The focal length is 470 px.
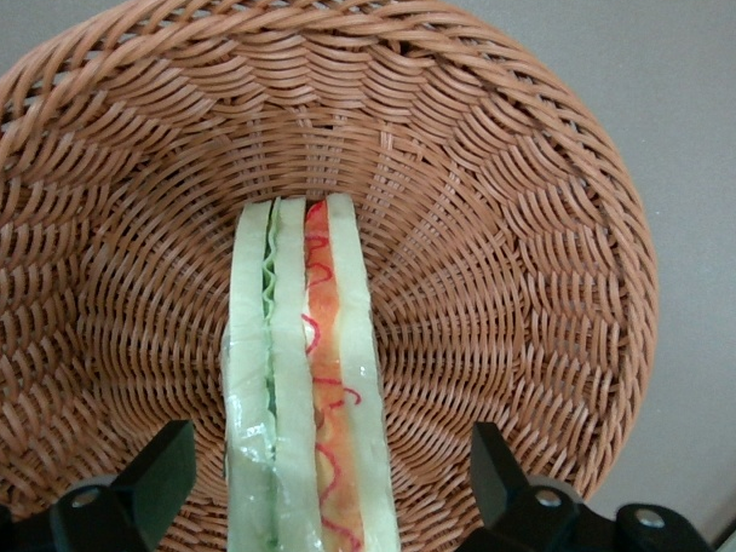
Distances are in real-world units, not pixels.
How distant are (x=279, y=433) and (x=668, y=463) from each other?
0.263m

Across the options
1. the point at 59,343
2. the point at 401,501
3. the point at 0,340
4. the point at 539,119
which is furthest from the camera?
the point at 401,501

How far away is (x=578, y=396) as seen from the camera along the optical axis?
0.221 meters

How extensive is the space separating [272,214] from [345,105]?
0.179ft

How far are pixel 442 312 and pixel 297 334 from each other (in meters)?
0.091

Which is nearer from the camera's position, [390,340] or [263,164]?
[263,164]

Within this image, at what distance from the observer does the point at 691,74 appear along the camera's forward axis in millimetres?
216

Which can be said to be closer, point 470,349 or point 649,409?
point 470,349

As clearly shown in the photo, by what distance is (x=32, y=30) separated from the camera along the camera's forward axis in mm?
186

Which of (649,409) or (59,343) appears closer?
(59,343)

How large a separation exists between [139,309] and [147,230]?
3.6 cm

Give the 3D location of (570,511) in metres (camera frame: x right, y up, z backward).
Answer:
(0.044, -0.051, -0.100)

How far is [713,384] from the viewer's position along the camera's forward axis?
10.62 inches

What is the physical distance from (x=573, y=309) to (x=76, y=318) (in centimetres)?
22.9

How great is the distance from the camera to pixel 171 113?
180 millimetres

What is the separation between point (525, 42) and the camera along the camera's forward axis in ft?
0.672

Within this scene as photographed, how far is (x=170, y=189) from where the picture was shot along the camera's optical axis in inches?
7.90

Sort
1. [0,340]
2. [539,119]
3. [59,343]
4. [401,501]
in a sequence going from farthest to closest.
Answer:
[401,501] → [59,343] → [0,340] → [539,119]

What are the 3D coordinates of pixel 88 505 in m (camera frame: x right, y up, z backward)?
(-0.062, -0.051, -0.103)

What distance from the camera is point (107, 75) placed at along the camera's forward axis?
15.2 centimetres

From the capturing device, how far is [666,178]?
22.9 cm

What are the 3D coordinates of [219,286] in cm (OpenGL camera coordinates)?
(-6.8, -0.5, -21.5)

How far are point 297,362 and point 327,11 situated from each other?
113 mm
